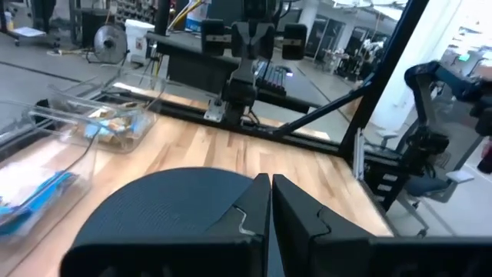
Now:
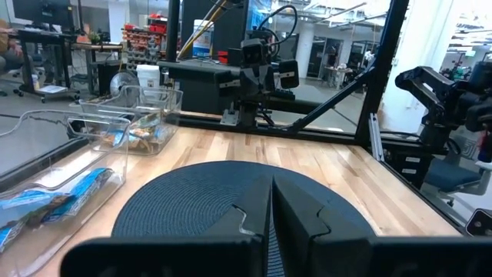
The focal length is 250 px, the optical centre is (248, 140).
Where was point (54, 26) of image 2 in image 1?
out of view
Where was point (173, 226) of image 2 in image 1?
hidden
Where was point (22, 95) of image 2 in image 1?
out of view
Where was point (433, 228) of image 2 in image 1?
out of view
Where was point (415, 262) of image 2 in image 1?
on the gripper
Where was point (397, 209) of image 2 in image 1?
hidden
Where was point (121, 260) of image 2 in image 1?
on the gripper
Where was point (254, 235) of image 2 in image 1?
on the gripper
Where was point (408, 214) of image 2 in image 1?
hidden
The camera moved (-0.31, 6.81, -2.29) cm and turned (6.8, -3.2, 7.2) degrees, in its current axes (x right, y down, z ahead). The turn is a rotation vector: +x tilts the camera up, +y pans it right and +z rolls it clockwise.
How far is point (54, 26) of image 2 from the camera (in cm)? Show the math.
Same point in image 1: out of view, so can't triangulate
Depth by eye ≈ 298.5 cm
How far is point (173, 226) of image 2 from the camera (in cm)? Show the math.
Same point in image 1: hidden, so can't triangulate
Depth by eye ≈ 28.5 cm
